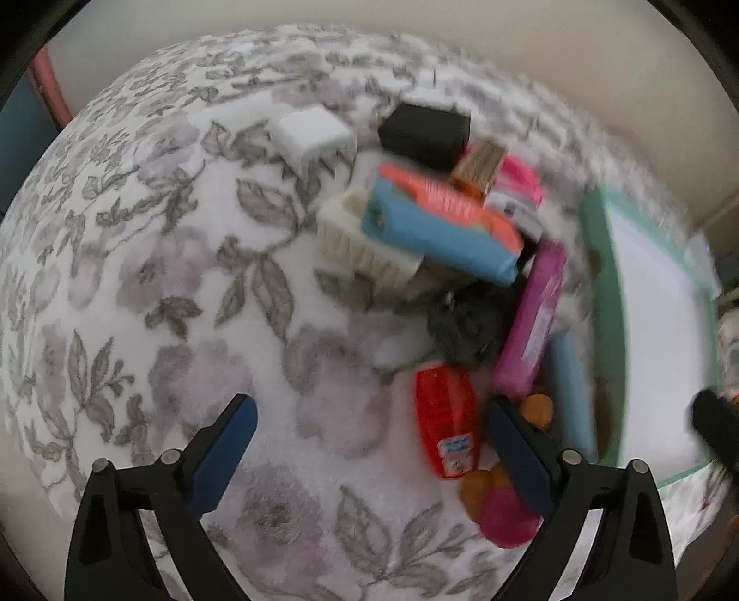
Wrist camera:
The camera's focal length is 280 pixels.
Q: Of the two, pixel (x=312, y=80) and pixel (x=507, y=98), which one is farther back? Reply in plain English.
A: I'd go with pixel (x=507, y=98).
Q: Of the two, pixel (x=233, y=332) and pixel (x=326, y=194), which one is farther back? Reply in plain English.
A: I'd go with pixel (x=326, y=194).
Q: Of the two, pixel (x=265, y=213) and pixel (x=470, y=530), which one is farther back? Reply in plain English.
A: I'd go with pixel (x=265, y=213).
